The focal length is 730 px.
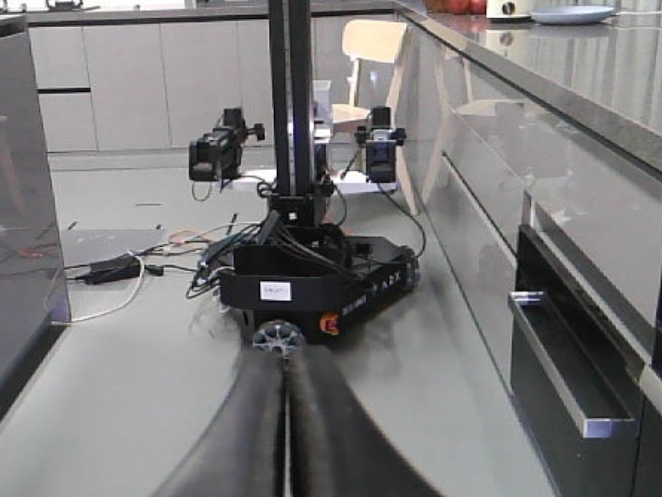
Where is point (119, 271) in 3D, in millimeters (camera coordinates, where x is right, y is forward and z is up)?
(-751, 2582, -83)

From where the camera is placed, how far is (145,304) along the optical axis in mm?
2366

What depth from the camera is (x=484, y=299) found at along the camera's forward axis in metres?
1.920

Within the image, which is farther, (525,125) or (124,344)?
(124,344)

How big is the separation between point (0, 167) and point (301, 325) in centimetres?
86.8

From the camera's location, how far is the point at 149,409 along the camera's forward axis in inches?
71.56

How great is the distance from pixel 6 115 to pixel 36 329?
1.982 ft

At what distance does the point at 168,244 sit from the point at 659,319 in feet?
7.329

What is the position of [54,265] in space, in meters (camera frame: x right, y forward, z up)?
(-0.821, 2.148, -0.051)

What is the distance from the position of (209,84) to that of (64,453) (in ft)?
8.462

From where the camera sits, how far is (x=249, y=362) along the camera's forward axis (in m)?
0.107

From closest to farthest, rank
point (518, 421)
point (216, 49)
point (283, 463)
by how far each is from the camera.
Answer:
point (283, 463) < point (518, 421) < point (216, 49)

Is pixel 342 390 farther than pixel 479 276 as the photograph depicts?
No

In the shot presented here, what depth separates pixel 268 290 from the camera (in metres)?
1.920

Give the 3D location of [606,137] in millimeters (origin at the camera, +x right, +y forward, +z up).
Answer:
(355, 978, 145)

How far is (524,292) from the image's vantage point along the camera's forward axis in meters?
1.436

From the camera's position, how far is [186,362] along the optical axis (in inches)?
79.75

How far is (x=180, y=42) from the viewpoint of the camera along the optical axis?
378.0cm

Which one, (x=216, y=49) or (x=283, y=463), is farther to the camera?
(x=216, y=49)

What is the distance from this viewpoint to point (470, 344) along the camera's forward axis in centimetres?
210.4

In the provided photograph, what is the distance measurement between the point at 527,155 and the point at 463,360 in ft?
2.617

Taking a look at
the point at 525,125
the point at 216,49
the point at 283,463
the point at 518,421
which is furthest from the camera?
the point at 216,49

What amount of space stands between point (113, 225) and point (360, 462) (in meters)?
3.181
